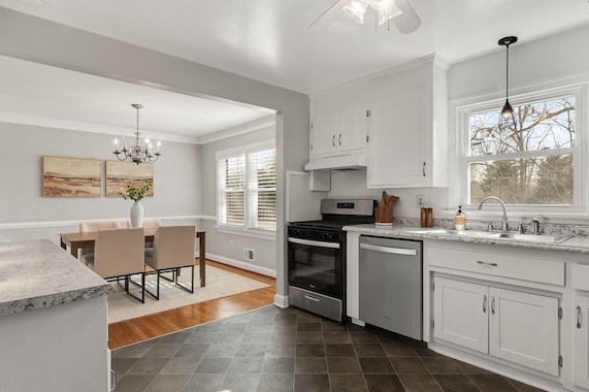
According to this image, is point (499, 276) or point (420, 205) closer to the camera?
point (499, 276)

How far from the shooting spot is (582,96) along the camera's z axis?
240 cm

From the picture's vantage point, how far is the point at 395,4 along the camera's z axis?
1683 millimetres

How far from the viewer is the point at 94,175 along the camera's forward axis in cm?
556

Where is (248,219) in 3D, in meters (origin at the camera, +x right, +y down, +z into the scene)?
(-0.77, 0.39, 5.52)

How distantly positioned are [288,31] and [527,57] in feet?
6.25

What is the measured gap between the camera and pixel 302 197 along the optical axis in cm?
382

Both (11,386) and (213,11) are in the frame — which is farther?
(213,11)

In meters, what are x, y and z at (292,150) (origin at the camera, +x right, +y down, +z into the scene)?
(-0.02, -0.52, 3.77)

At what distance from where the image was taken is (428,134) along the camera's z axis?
2.88m

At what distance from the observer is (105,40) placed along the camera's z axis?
2.52 metres

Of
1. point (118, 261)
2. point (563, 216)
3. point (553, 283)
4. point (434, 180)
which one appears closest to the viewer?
point (553, 283)

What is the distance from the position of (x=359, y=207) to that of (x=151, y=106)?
10.2ft

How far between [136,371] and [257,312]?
138 centimetres

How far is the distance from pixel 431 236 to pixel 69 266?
2.25 m

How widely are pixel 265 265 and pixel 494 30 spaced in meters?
4.05

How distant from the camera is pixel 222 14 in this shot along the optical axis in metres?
2.24

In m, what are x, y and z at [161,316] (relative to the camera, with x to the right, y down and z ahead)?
(-1.37, 1.24, 3.43)

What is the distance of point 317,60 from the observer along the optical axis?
297 cm

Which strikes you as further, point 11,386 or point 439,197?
point 439,197

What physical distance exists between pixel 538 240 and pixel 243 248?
433 centimetres

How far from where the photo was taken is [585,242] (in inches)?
78.4

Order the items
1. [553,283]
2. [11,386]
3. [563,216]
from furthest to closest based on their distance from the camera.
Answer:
[563,216]
[553,283]
[11,386]
